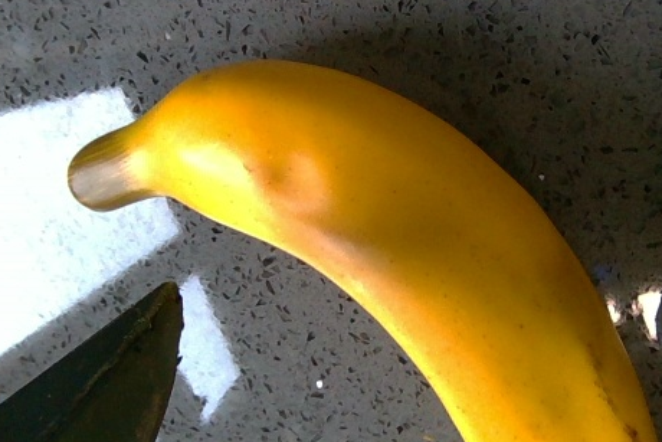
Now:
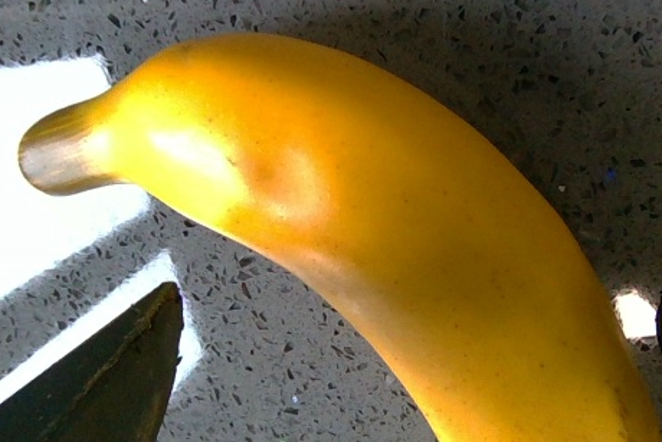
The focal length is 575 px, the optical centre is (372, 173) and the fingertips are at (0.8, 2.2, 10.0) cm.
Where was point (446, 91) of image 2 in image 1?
[433, 98]
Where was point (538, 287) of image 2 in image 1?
[513, 258]
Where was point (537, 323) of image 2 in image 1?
[514, 289]
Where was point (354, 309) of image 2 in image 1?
[359, 288]
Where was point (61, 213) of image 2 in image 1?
[105, 228]
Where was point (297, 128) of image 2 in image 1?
[300, 137]
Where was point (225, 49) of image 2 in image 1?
[237, 75]
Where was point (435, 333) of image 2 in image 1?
[428, 303]
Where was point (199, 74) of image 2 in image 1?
[217, 97]
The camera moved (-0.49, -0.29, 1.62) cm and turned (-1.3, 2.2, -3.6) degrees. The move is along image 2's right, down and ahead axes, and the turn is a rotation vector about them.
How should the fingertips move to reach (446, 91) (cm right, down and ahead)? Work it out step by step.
Match in image 1: (433, 98)
Lens distortion: small
Without the rotation = (433, 98) rotated by (1.3, -2.2, 3.6) degrees = (416, 88)
Parallax in x = 416 - 446 = -30 px
Pixels from centre = 416 - 372 = 44 px
Depth = (focal length * move right - pixels from centre * move ahead) / parallax = (575 * (-0.49) - 44 * 1.62) / (-30) = (-281.75 - 71.28) / (-30) = -353.03 / (-30) = 11.8 cm
Right of the camera = (x - centre x) * depth / focal length = (446 - 372) * 11.8 / 575 = 1.5 cm
Down from the camera = (y - centre y) * depth / focal length = (91 - 173) * 11.8 / 575 = -1.7 cm
From the fingertips = (right, down, depth) - fingertips = (1.5, -1.7, 11.8) - (0.8, 2.2, 10.0) = (0.7, -3.9, 1.8) cm
Between the fingers? no
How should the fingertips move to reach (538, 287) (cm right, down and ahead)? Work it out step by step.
Match in image 1: (513, 258)
Lens distortion: small
Without the rotation = (513, 258) rotated by (1.3, -2.2, 3.6) degrees = (484, 252)
Parallax in x = 484 - 538 = -54 px
Pixels from centre = 484 - 372 = 112 px
Depth = (focal length * move right - pixels from centre * move ahead) / parallax = (575 * (-0.49) - 112 * 1.62) / (-54) = (-281.75 - 181.44) / (-54) = -463.19 / (-54) = 8.6 cm
Right of the camera = (x - centre x) * depth / focal length = (538 - 372) * 8.6 / 575 = 2.5 cm
Down from the camera = (y - centre y) * depth / focal length = (287 - 173) * 8.6 / 575 = 1.7 cm
From the fingertips = (right, down, depth) - fingertips = (2.5, 1.7, 8.6) - (0.8, 2.2, 10.0) = (1.7, -0.5, -1.4) cm
Between the fingers? maybe
